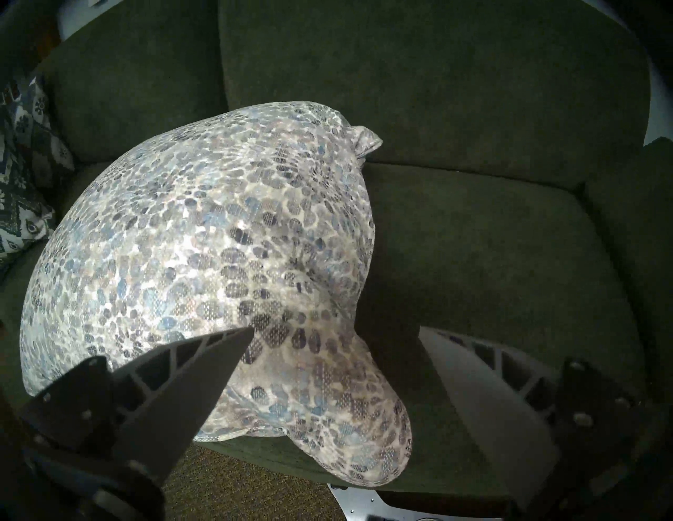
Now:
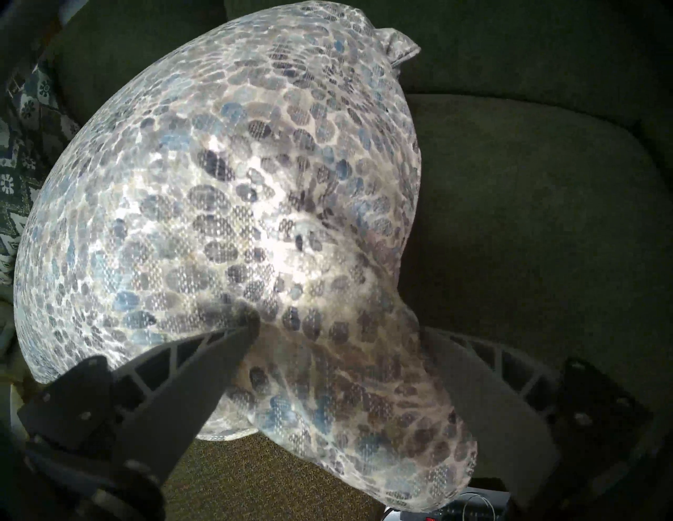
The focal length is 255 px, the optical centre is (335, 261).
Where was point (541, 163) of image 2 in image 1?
[478, 231]
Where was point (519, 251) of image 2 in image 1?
[454, 304]
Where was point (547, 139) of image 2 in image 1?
[487, 209]
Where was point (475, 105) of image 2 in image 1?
[429, 178]
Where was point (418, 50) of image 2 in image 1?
[380, 143]
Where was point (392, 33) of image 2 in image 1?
[361, 131]
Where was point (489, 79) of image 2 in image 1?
[442, 156]
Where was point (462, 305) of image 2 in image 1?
[407, 346]
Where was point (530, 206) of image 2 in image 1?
[465, 266]
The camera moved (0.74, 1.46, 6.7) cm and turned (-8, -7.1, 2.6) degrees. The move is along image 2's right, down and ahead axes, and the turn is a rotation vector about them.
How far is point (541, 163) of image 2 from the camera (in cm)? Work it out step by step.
In image 1: (478, 231)
Lens distortion: too large to triangulate
Estimated depth ≈ 31.2 cm
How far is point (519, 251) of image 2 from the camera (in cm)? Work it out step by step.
In image 1: (454, 304)
Lens distortion: too large to triangulate
Estimated depth ≈ 26.2 cm
